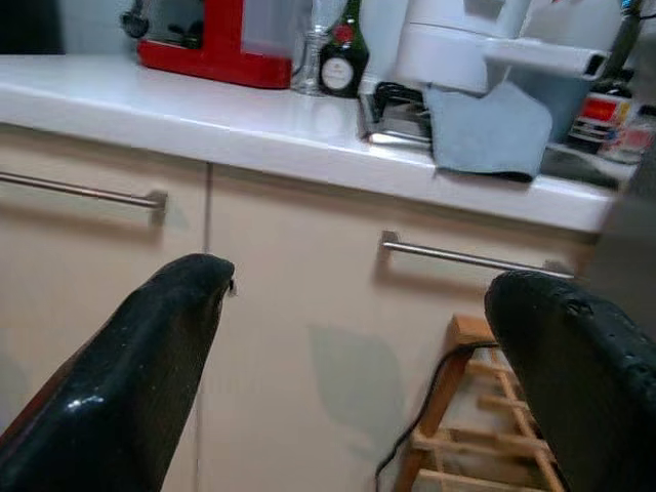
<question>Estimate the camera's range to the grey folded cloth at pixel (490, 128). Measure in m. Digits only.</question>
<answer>0.421</answer>
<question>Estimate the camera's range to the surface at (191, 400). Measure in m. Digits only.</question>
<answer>0.085</answer>
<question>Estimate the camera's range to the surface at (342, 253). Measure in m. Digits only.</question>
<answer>0.436</answer>
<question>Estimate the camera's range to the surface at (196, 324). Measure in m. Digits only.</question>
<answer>0.080</answer>
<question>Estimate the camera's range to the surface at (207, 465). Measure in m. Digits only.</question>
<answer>0.607</answer>
